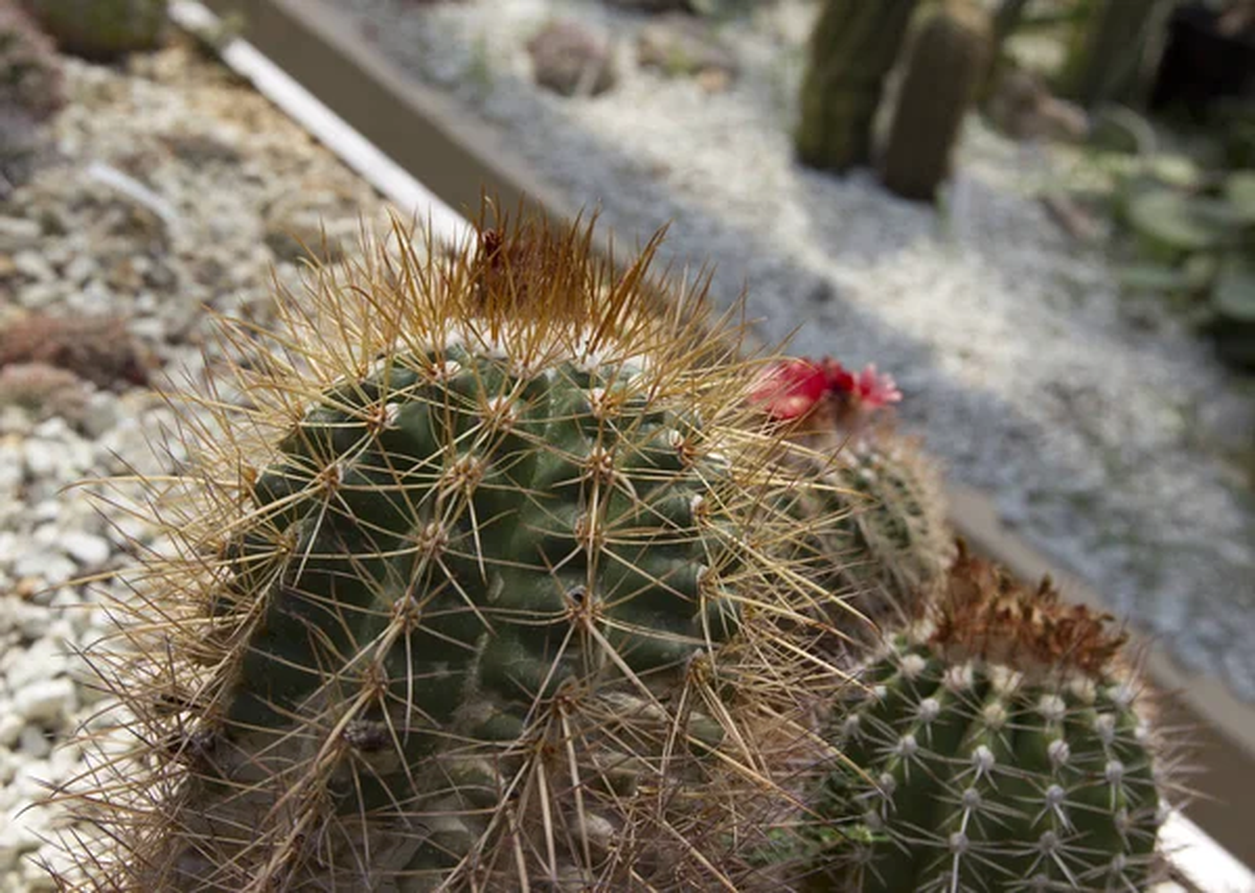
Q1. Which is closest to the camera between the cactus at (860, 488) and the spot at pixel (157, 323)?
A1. The cactus at (860, 488).

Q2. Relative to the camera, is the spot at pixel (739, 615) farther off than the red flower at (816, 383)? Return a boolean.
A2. False

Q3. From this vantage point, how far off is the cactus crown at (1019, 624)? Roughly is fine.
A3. 66 centimeters.

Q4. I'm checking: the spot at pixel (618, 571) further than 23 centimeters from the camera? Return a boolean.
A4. True

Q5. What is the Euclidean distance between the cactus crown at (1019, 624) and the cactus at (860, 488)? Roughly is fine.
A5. 10 centimeters.

